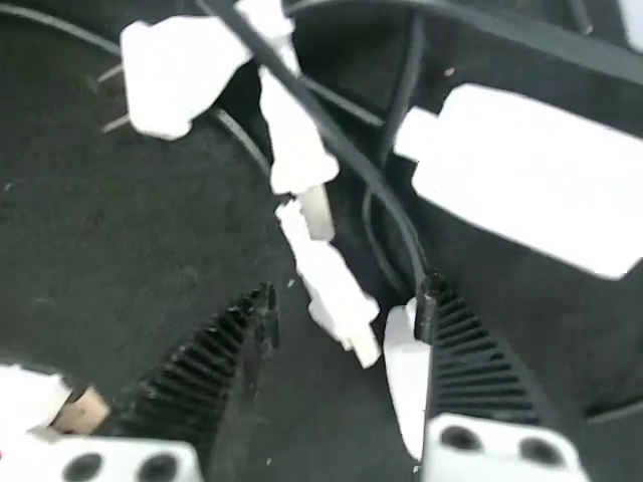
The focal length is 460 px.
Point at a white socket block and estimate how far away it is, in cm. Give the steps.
Location: (527, 181)
Opposite edges: (504, 237), (553, 107)
Size in the image = sqrt((553 - 504)**2 + (237 - 107)**2) = 139 px
Real size ~ 2.9 cm
Depth = focal length * real size / size in the image = 460 * 2.9 / 139 = 9.6 cm
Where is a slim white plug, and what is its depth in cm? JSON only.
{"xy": [327, 282], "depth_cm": 12.5}
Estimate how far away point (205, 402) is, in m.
0.087
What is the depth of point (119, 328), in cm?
15.7
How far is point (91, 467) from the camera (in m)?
0.072
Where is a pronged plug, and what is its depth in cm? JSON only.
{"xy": [172, 65], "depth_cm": 10.0}
